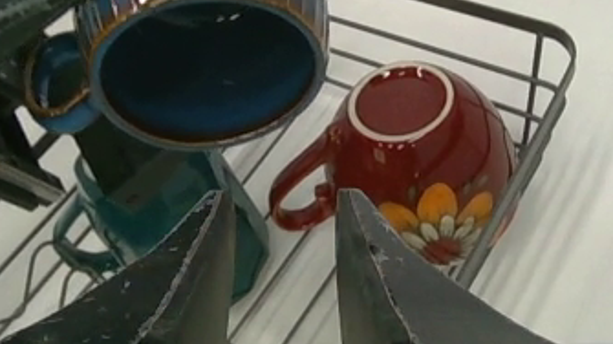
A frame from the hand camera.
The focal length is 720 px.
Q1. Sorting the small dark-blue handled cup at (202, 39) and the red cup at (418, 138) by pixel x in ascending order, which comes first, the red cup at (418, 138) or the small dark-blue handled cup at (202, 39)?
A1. the small dark-blue handled cup

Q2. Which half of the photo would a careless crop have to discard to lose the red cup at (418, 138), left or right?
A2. right

